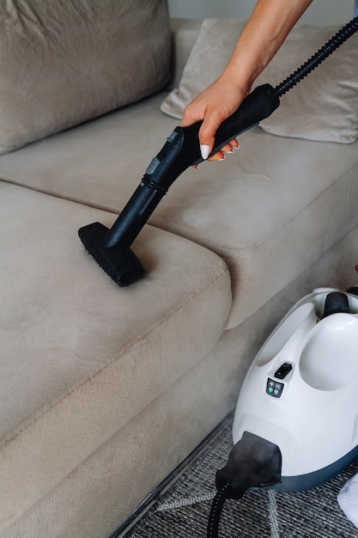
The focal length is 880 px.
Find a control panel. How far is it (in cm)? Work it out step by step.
Location: (276, 384)
Edge pixels: (270, 395), (288, 363)
Span in the image = sqrt((288 - 270)^2 + (395 - 363)^2) = 37 px
Physical span ≈ 5.5 cm
Depth = focal length * physical span / span in the image = 880 * 5.5 / 37 = 130.8 cm
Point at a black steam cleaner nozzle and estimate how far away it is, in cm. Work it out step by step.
Location: (160, 182)
Edge pixels: (95, 259), (263, 84)
Span in the image = sqrt((263 - 95)^2 + (259 - 84)^2) = 243 px
Physical span ≈ 36.0 cm
Depth = focal length * physical span / span in the image = 880 * 36.0 / 243 = 130.4 cm
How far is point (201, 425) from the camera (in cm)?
143.7
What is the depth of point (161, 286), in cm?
126.7
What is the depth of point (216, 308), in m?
1.31
